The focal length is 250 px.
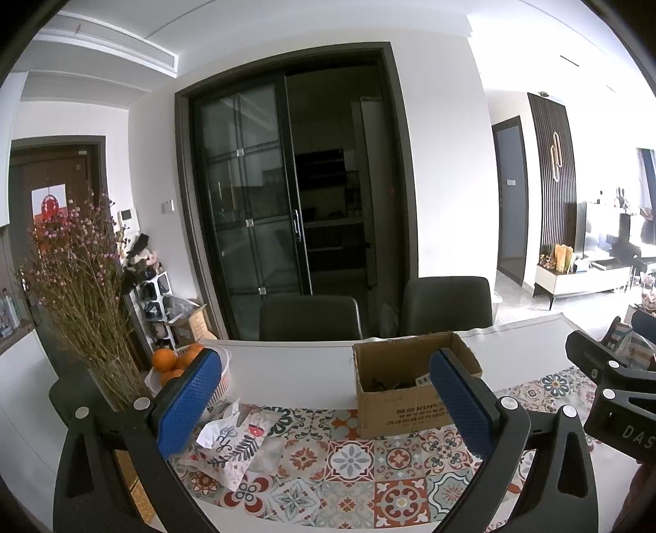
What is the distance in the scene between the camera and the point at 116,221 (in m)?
1.43

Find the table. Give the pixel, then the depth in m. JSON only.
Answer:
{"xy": [295, 369], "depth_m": 0.691}

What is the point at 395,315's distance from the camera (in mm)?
1887

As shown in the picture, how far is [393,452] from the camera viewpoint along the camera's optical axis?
396 mm

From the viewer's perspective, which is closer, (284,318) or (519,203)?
(284,318)

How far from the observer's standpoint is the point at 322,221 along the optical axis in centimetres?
329.7

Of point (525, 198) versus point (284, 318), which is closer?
point (284, 318)

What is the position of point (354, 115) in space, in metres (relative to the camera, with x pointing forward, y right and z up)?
(1.474, 0.199, 1.132)

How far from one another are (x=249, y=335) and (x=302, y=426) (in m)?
1.68

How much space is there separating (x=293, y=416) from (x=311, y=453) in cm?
11.6

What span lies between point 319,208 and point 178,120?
2162 mm

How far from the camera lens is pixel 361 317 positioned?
2.28 metres

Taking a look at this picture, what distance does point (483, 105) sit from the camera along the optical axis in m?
1.10

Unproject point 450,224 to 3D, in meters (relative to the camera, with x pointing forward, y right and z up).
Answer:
(1.412, 0.784, 0.343)

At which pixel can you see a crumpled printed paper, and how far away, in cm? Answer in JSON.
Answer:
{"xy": [230, 443], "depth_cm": 38.3}

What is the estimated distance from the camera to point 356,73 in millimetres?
1522

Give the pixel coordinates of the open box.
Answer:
(404,383)

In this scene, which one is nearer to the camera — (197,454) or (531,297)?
(197,454)

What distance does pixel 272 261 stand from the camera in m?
1.76

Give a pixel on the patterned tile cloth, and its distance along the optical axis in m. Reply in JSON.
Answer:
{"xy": [353, 463], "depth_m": 0.384}

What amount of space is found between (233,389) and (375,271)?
1411mm
